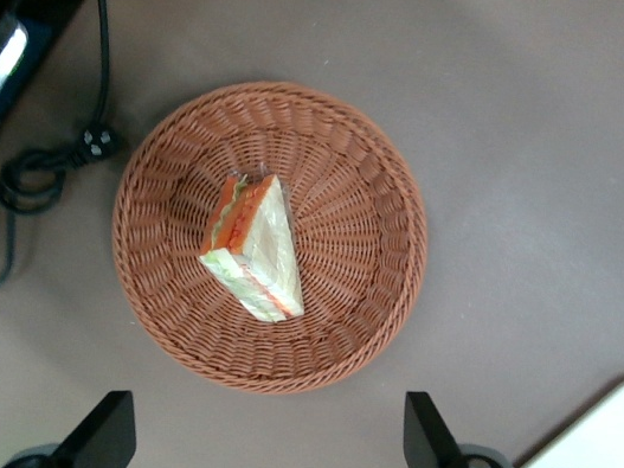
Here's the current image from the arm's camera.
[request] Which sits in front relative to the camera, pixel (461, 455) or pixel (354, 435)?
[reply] Pixel (461, 455)
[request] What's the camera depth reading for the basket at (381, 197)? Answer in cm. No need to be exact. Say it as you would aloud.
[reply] Forty-four centimetres
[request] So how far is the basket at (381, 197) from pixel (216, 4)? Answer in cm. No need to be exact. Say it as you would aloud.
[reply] Twenty-four centimetres
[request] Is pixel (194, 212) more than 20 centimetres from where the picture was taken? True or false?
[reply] True
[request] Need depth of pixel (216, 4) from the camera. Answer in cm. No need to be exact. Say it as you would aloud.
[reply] Forty-four centimetres
